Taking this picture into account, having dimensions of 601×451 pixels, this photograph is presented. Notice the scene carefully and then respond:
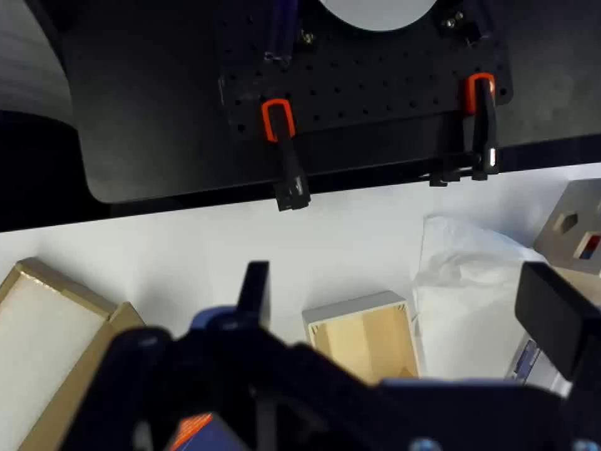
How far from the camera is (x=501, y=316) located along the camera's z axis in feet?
2.160

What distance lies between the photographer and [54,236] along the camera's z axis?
57.8cm

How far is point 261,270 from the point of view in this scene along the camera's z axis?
14.6cm

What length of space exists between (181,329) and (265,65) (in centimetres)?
35.3

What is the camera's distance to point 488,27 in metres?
0.466

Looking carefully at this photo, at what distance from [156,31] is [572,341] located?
450 millimetres

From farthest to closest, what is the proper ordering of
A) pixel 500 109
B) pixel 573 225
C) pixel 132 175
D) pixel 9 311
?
pixel 573 225 > pixel 9 311 > pixel 500 109 > pixel 132 175

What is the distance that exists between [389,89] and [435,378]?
1.353ft

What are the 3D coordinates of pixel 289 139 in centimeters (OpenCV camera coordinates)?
(-1.0, -8.3, 44.1)

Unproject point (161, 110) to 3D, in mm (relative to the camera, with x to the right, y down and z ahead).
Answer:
(-137, -113, 455)

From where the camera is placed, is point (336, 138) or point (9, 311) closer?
point (336, 138)

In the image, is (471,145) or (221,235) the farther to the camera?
(221,235)

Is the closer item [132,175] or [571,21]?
[132,175]

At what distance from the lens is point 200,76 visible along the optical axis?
45.8cm

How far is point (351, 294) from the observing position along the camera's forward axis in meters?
0.632

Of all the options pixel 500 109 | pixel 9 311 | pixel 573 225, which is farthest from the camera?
pixel 573 225

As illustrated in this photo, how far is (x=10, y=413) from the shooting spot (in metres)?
0.573

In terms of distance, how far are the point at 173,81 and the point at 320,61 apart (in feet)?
0.482

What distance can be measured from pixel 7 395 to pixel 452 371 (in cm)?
58.5

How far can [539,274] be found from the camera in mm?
144

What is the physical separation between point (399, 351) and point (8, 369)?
0.503 metres

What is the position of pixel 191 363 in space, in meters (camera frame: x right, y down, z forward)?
(-0.026, 0.033, 0.111)

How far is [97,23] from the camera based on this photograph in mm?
446
